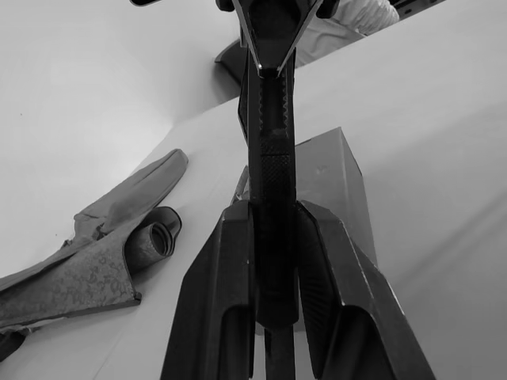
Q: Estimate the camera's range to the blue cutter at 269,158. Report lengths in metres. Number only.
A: 0.092
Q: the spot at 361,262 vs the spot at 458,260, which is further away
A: spot at 458,260
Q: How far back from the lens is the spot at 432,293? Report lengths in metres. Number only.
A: 0.169
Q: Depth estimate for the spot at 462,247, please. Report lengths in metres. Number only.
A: 0.181
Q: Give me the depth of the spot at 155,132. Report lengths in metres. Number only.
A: 0.822
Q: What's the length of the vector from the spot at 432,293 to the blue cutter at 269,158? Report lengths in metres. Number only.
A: 0.139
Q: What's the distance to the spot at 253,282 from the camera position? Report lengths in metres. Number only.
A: 0.062
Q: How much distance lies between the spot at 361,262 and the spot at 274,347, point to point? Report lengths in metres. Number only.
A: 0.046
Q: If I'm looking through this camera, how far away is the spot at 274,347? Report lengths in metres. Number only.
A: 0.094
